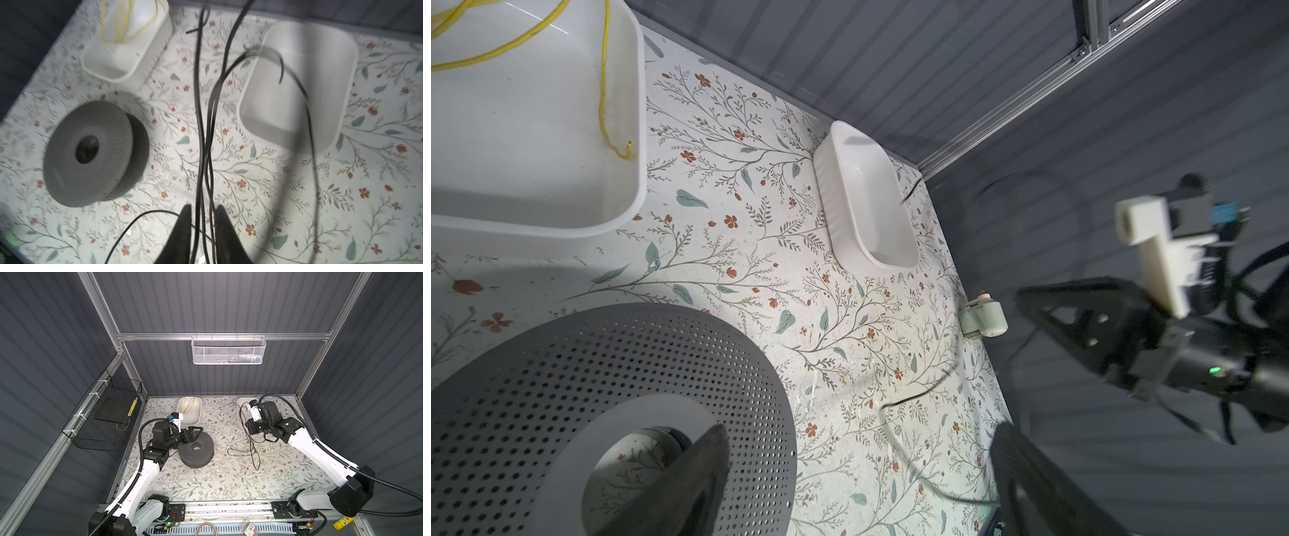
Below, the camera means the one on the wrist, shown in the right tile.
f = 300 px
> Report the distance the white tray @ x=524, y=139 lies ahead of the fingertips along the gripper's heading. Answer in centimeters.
Roughly 19.4 cm
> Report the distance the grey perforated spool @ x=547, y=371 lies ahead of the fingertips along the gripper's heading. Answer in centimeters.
Roughly 5.8 cm
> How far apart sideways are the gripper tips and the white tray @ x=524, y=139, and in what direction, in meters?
Left: 0.260 m
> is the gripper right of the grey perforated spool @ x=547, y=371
Yes
